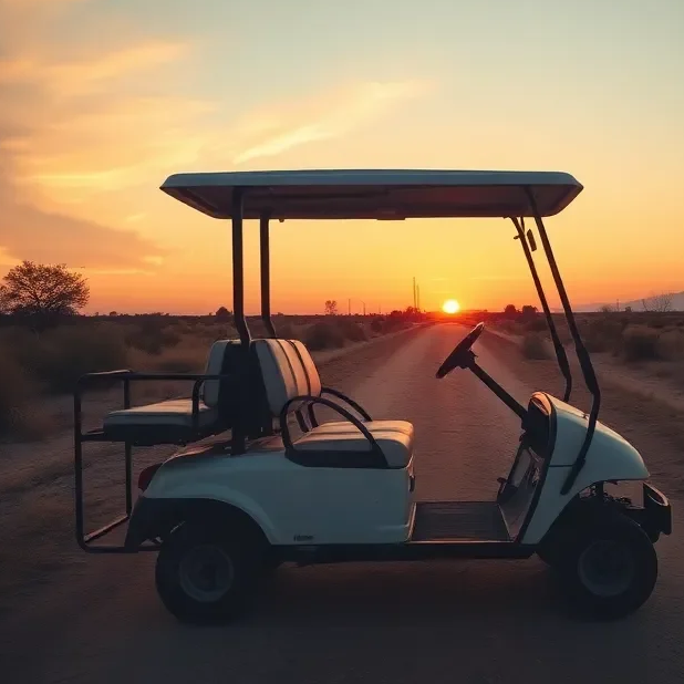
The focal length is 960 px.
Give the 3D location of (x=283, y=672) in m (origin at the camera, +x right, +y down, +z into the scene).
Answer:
(-0.29, 1.67, 5.02)

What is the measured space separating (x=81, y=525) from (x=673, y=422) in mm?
11568

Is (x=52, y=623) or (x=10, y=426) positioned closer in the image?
(x=52, y=623)

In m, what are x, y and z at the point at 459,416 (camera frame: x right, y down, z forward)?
(1.99, 1.25, 16.16)

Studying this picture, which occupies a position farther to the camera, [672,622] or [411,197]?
[411,197]

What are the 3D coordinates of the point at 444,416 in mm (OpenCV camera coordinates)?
(1731, 1250, 16142)

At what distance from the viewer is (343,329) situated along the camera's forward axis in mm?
59717

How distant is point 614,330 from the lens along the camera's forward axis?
164ft

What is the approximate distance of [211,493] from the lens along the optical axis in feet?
18.8

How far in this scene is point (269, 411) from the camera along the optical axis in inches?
236

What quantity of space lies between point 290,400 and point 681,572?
10.0 feet

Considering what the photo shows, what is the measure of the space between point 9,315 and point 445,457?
37788 millimetres

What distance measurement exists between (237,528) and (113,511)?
384 centimetres

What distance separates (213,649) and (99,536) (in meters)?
1.33

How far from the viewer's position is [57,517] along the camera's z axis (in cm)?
923

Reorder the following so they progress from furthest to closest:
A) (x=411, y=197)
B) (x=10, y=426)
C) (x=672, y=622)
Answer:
(x=10, y=426)
(x=411, y=197)
(x=672, y=622)

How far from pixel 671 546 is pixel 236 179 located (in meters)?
4.40

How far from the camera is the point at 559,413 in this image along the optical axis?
5.88 m

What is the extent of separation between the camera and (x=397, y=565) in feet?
23.5

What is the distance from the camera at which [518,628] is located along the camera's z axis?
5.55 metres

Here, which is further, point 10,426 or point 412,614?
point 10,426

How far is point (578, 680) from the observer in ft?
15.5

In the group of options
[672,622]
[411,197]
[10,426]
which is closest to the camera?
[672,622]
